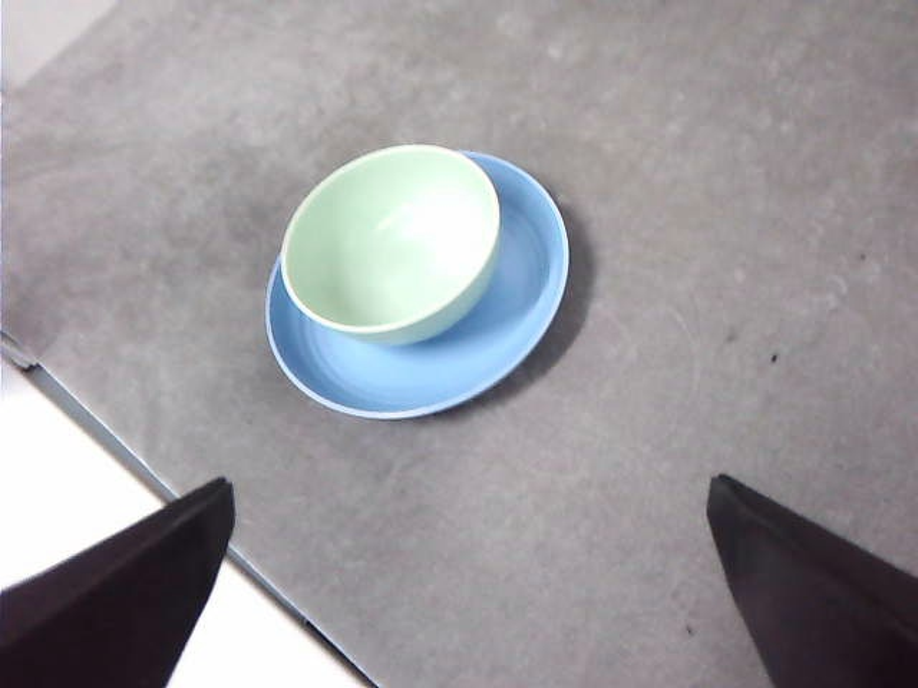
- Looking at the gripper, is the green bowl near (x=390, y=244) off to its left or its right?
- left
- How far must the arm move sideways so the gripper is aligned with the plate near (x=359, y=379), in mm?
- 69 mm left
- gripper pushed 100 mm where it points... still short of the plate near (x=359, y=379)?
- yes
- What depth does the camera see the green bowl near (x=390, y=244) at, in mm?
- approximately 436 mm
